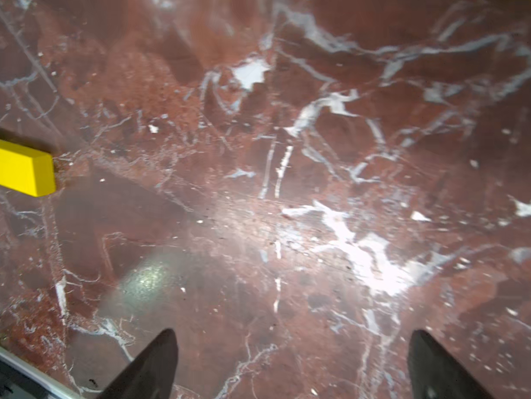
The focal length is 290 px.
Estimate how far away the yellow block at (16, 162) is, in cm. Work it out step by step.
True size ≈ 3.4 cm
Edges: (9, 188), (22, 146)
Size in the image = √((22 - 9)² + (188 - 146)²) = 44 px
Depth = focal length × true size / size in the image = 290 × 3.4 / 44 = 22.4 cm
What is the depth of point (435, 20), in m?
0.134
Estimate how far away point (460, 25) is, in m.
0.131
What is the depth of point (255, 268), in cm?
19.8
